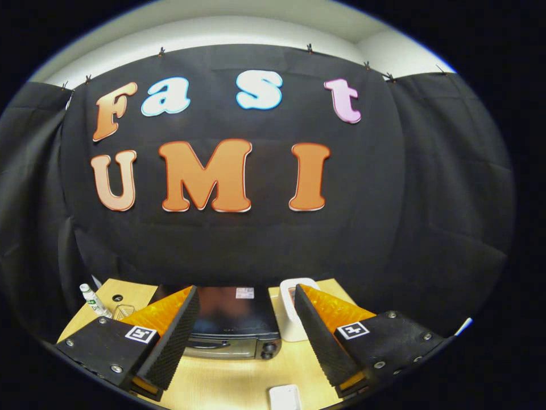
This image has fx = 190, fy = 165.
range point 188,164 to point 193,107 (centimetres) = 27.6
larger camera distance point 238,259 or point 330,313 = point 238,259
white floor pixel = no white floor in view
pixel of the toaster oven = 232,327
